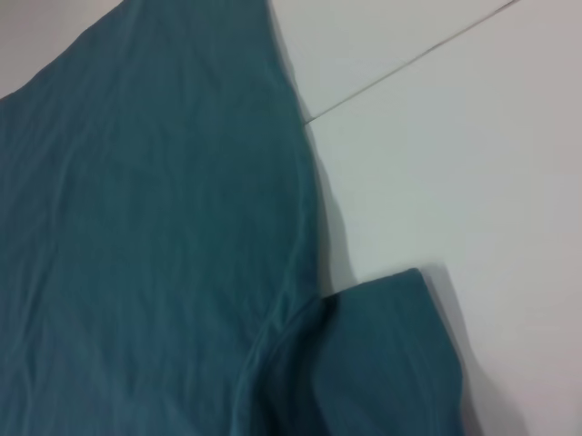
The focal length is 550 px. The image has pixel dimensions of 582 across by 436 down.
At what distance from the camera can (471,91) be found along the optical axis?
29.3 centimetres

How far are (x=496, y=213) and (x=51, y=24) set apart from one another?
0.616 m

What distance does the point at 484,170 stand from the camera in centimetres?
26.9

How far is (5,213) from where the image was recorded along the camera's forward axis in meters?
0.518

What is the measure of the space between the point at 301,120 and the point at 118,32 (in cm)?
29.8

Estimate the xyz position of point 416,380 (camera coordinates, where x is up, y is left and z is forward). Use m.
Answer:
(-0.069, -0.052, 0.240)

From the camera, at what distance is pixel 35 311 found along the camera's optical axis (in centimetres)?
42.0

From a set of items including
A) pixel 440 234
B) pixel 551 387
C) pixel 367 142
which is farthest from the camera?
pixel 367 142

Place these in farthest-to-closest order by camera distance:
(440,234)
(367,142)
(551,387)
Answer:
1. (367,142)
2. (440,234)
3. (551,387)

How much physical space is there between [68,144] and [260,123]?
228 millimetres

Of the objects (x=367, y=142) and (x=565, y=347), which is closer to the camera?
(x=565, y=347)

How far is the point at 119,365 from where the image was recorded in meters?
0.342

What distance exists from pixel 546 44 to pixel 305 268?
0.168m

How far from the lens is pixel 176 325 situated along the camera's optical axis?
0.330m

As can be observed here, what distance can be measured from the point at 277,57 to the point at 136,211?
5.99 inches

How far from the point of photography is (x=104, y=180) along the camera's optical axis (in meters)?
0.449

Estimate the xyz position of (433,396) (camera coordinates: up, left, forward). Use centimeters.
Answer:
(-7.4, -5.7, 23.4)

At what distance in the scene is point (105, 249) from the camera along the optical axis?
1.331 feet

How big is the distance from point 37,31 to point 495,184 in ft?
2.080

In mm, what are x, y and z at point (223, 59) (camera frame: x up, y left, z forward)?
(126, 58, 433)

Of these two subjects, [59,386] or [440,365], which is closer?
[440,365]

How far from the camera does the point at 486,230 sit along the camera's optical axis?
0.254 metres
